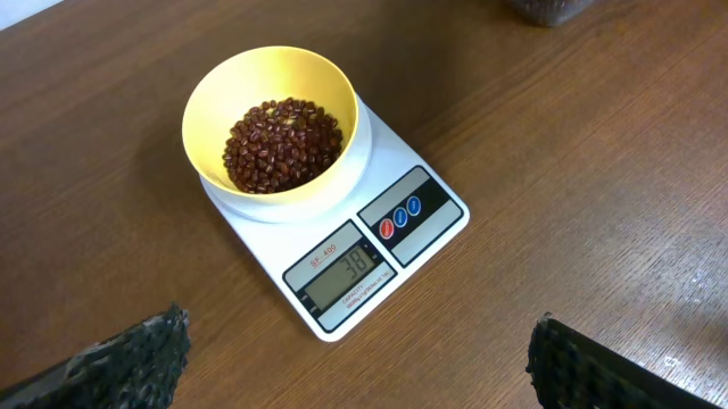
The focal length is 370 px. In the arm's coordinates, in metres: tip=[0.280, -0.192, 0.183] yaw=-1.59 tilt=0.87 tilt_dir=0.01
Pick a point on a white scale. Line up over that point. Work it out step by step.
White scale: pixel (339, 257)
Where the gripper would land: (372, 354)
Gap right in the picture ≈ -0.024 m
Gap up in the picture ≈ 0.068 m
Picture right, in the arm's axes = (cos(yaw), sin(yaw)) = (cos(-1.59), sin(-1.59)) = (-0.019, -1.000)
Picture up, in the arm's axes = (-sin(yaw), cos(yaw)) = (1.000, -0.019)
Move = gap right × picture right + gap up × picture up = -0.024 × (-0.019, -1.000) + 0.068 × (1.000, -0.019) = (0.068, 0.023) m
Target = tip + move = (0.280, -0.192) + (0.068, 0.023) = (0.348, -0.169) m
Length of the move = √(0.068² + 0.023²) = 0.072 m
Lined up to begin with (within 0.02 m)? 0.072 ≥ 0.02, so no
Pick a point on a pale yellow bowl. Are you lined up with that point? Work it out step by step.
Pale yellow bowl: pixel (271, 73)
Where the gripper would land: (372, 354)
Gap right in the picture ≈ -0.077 m
Gap up in the picture ≈ 0.201 m
Picture right, in the arm's axes = (cos(yaw), sin(yaw)) = (cos(-1.59), sin(-1.59)) = (-0.019, -1.000)
Picture up, in the arm's axes = (-sin(yaw), cos(yaw)) = (1.000, -0.019)
Move = gap right × picture right + gap up × picture up = -0.077 × (-0.019, -1.000) + 0.201 × (1.000, -0.019) = (0.202, 0.073) m
Target = tip + move = (0.280, -0.192) + (0.202, 0.073) = (0.482, -0.119) m
Length of the move = √(0.202² + 0.073²) = 0.215 m
Lined up (within 0.02 m)? 0.215 ≥ 0.02, so no
